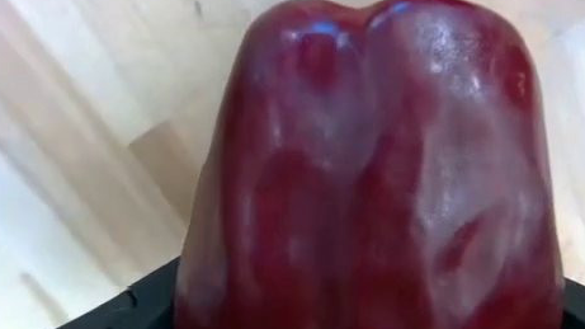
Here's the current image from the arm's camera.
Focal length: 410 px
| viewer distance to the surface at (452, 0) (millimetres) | 69 |
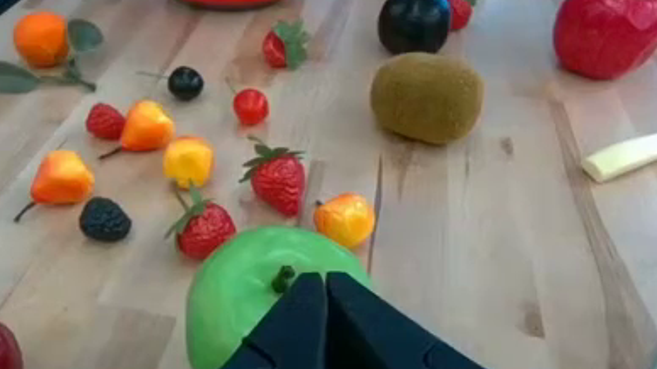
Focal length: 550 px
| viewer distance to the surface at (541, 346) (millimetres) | 266 |
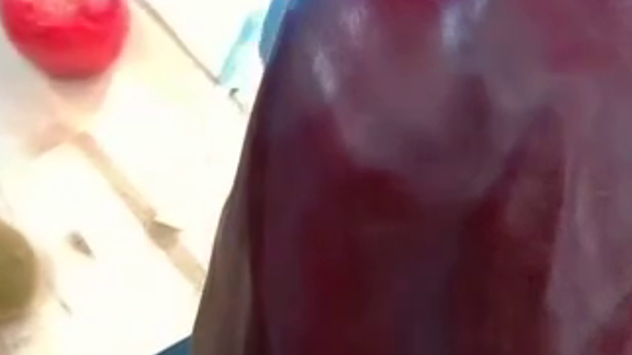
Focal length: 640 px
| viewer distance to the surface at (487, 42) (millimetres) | 64 |
